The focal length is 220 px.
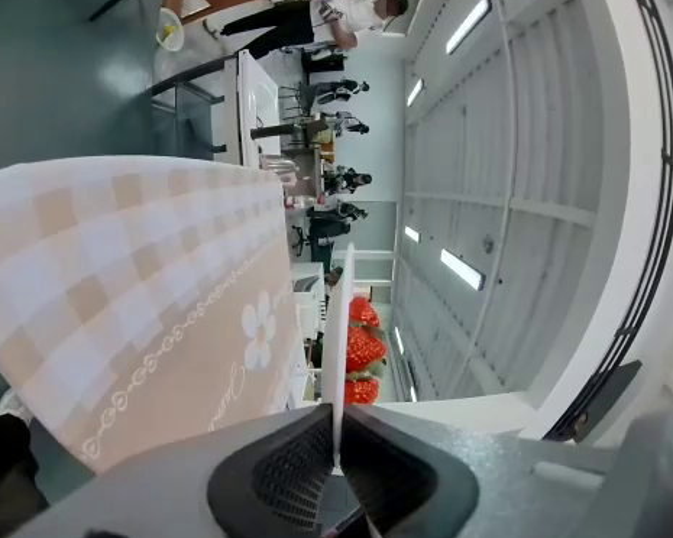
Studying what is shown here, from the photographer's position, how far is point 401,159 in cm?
530.4

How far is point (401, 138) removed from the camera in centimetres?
512.1

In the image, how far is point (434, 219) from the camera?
431.2 centimetres

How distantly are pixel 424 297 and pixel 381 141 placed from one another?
12.996 feet

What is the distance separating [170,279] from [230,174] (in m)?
0.21

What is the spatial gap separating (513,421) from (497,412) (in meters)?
0.20

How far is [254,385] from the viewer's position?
1.302ft

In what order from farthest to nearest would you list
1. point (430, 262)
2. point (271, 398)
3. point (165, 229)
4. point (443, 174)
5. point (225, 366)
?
point (430, 262), point (443, 174), point (271, 398), point (225, 366), point (165, 229)

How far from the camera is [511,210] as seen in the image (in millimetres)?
2009

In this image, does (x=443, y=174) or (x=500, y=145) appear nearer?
(x=500, y=145)

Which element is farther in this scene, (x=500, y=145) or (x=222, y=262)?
(x=500, y=145)

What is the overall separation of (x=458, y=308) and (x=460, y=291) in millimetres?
308

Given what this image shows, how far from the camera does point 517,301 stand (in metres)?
1.91

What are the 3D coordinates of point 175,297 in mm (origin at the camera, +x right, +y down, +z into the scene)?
(-188, 28, 220)

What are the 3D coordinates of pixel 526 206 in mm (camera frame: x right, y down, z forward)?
(1673, -612, 1581)

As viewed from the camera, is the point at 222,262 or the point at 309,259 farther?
the point at 309,259

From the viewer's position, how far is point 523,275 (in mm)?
1850

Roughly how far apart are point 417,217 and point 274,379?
18.049 feet

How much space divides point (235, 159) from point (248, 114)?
0.19m

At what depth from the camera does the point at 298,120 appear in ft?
12.74

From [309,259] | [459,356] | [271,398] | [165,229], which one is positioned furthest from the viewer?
[309,259]

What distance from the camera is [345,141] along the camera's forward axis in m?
5.13

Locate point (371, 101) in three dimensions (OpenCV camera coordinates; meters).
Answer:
(0.835, -4.145, 4.778)
